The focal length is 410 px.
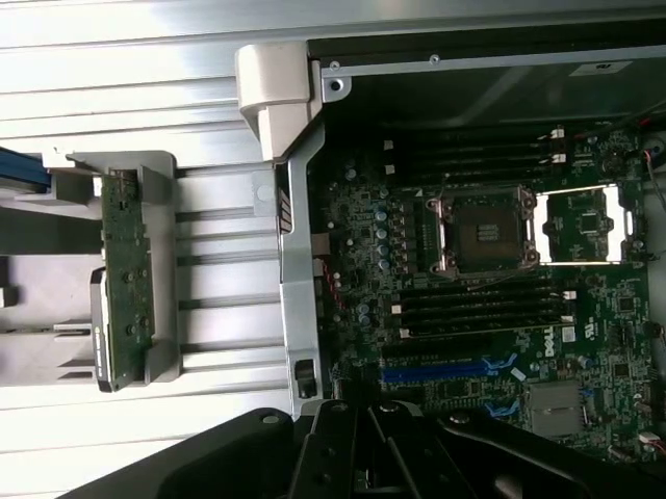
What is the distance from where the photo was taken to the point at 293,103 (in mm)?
203

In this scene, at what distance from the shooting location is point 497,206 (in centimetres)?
35.3

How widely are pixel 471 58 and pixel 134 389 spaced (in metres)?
0.373

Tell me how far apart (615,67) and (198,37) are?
0.324 m

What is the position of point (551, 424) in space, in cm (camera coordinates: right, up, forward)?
(19.2, -14.9, 35.5)

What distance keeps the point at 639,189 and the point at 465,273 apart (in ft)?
0.568

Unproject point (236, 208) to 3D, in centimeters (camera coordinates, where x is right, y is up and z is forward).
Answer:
(-8.5, 4.1, 36.8)

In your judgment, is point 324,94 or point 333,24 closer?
point 324,94

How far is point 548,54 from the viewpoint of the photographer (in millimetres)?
204

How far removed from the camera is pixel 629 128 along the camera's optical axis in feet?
1.166

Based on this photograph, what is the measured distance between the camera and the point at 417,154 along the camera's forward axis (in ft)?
1.141

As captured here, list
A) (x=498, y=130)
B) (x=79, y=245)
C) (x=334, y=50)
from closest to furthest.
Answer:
(x=334, y=50) → (x=79, y=245) → (x=498, y=130)

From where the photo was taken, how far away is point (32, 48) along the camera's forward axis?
365mm

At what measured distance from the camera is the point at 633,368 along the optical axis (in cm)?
36.1

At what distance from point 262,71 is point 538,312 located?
29.8 cm

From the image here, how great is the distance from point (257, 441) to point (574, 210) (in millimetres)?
359

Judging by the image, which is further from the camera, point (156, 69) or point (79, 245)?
point (156, 69)

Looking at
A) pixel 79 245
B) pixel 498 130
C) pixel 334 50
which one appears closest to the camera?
pixel 334 50

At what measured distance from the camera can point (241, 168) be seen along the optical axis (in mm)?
367

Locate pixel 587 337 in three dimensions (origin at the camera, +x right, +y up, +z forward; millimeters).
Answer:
(226, -73, 359)

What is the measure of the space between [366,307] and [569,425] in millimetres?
208

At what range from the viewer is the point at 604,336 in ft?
1.180
